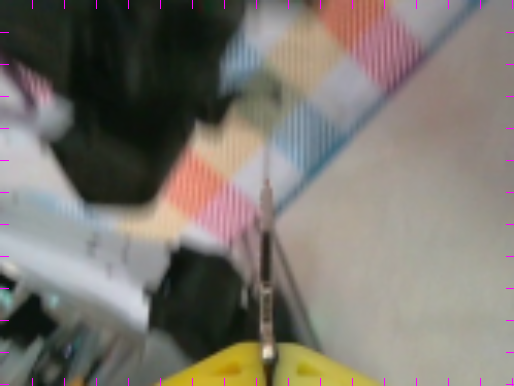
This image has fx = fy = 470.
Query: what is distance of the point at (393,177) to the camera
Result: Roughly 51.8 cm.
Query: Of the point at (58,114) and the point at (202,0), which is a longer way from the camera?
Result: The point at (58,114).
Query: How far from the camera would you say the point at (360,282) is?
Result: Roughly 44.5 cm.
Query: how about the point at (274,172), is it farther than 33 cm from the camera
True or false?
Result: True.
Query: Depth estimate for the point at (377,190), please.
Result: Roughly 52.8 cm.
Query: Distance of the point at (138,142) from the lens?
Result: Roughly 25.7 cm.
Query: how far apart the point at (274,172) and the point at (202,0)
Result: Roughly 56.9 cm.
